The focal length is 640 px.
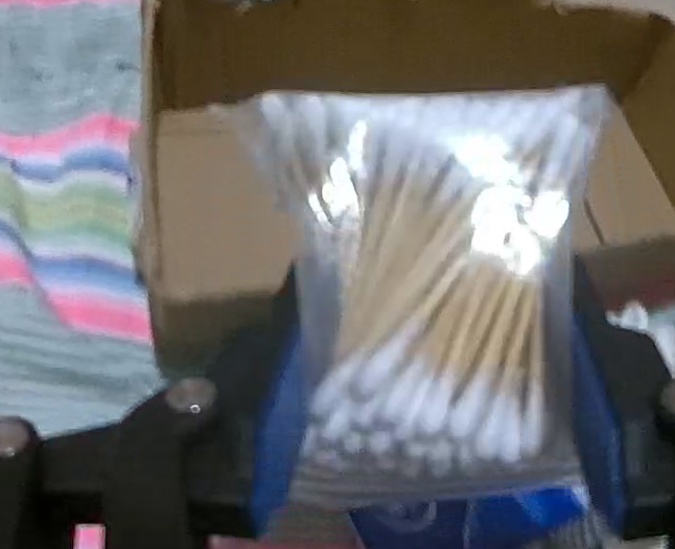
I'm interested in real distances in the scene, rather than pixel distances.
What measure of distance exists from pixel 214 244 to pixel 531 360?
163 mm

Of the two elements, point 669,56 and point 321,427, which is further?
point 669,56

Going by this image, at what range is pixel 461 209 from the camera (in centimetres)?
11.0

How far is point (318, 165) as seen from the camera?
10.9 cm

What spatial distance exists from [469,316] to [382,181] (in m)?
0.027

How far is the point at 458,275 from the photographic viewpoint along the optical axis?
109mm

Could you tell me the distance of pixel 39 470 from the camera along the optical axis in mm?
78

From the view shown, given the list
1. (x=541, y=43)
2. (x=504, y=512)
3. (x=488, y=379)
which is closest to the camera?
(x=488, y=379)

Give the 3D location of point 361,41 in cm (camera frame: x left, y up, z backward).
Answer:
(-0.9, 9.6, -25.4)

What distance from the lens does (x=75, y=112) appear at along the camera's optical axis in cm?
27.2

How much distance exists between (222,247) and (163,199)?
3.1cm

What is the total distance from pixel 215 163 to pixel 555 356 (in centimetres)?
18.7

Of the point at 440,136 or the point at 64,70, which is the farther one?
the point at 64,70

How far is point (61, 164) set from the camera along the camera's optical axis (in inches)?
10.21

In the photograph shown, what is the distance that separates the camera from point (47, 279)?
226mm

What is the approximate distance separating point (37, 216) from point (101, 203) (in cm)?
3.2

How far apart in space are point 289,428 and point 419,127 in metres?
0.056

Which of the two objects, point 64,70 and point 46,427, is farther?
point 64,70

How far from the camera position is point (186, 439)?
0.259ft

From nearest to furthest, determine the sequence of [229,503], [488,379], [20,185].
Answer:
[229,503] < [488,379] < [20,185]

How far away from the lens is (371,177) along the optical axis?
0.107m

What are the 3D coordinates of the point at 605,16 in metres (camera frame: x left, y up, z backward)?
(-0.127, 0.119, -0.266)

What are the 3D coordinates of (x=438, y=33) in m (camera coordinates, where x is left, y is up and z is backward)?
(-0.043, 0.103, -0.259)
